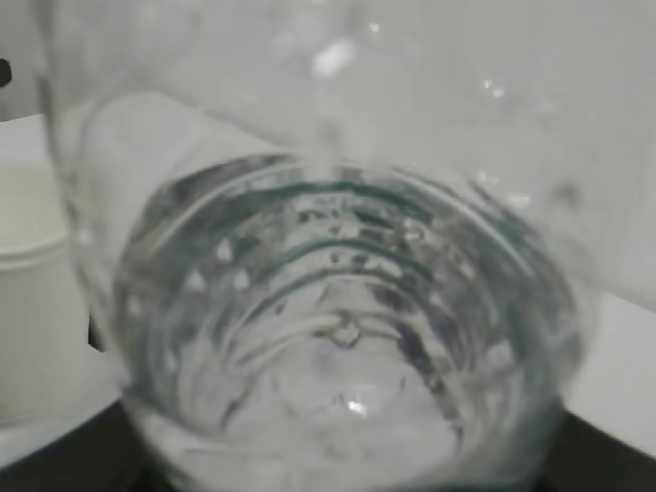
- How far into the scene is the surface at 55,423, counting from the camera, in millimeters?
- 338 millimeters
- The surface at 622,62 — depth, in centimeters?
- 42.1 centimeters
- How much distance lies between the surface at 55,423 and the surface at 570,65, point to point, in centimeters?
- 49.0 centimeters
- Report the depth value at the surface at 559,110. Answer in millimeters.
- 460 millimeters
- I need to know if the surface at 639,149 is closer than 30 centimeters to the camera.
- no
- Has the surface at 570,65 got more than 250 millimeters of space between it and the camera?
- yes
